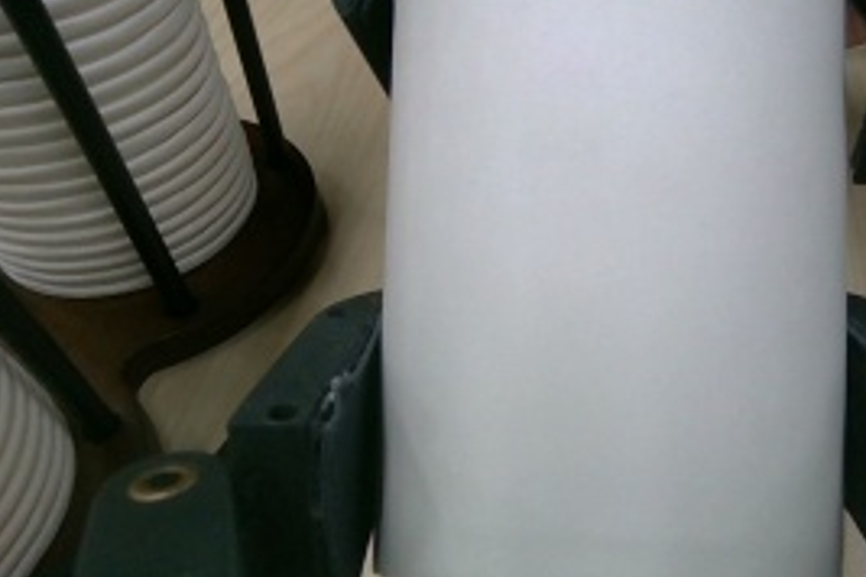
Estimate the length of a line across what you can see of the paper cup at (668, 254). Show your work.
Actual size ~ 5.0 cm
Edge pixels: (388, 250), (845, 257)
Apparent size = sqrt((845 - 388)**2 + (257 - 250)**2) = 457 px
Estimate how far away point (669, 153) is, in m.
0.068
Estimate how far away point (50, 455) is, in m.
0.147
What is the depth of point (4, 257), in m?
0.183
